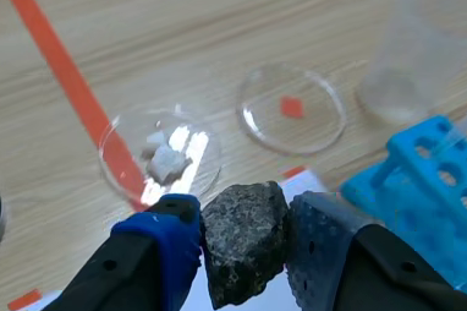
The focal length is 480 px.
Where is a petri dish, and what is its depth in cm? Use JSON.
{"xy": [290, 108], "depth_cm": 41.0}
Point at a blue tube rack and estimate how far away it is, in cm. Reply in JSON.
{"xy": [426, 192], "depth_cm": 30.1}
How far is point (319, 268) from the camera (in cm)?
12.9
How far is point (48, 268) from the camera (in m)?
0.320
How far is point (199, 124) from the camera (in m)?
0.392
